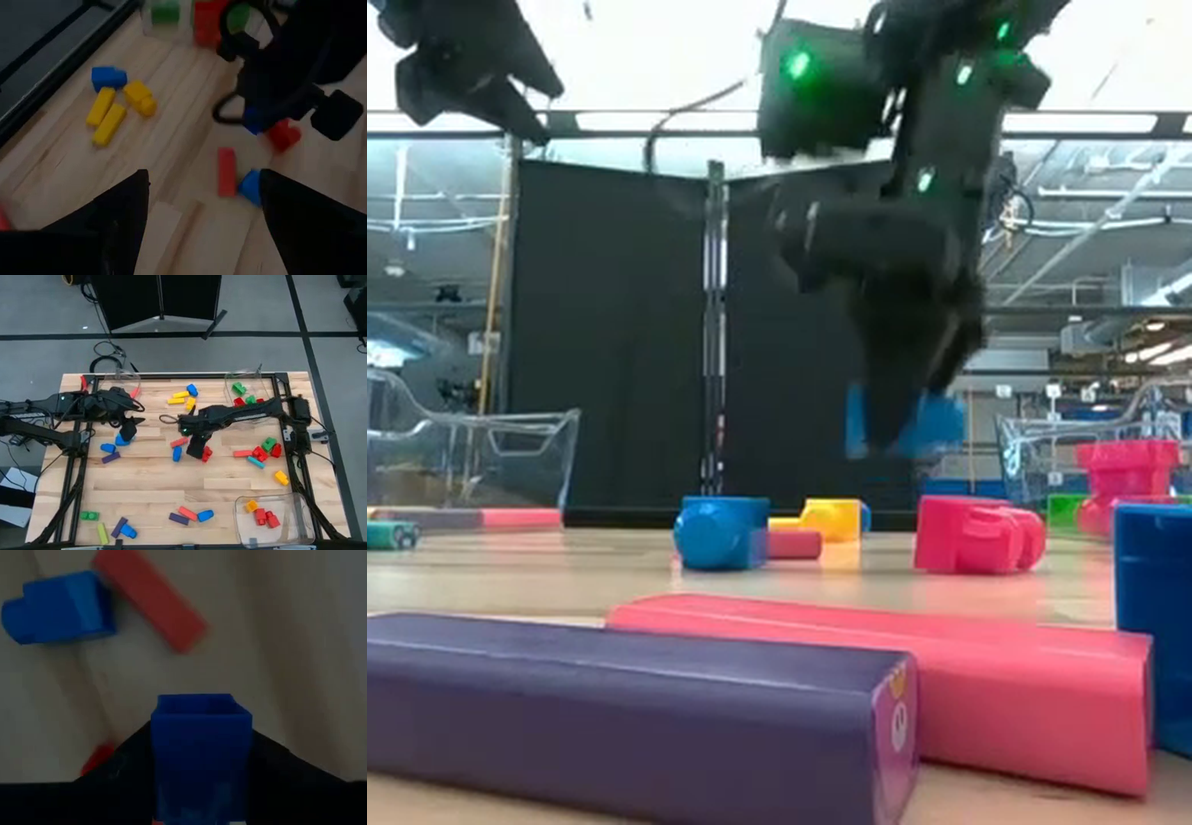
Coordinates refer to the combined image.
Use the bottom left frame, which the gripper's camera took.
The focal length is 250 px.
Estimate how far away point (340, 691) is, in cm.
16.2
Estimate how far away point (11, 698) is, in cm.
17.2
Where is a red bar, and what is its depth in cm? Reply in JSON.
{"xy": [148, 597], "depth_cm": 14.6}
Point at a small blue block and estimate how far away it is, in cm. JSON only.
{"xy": [203, 742], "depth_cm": 7.8}
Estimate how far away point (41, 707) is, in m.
0.171
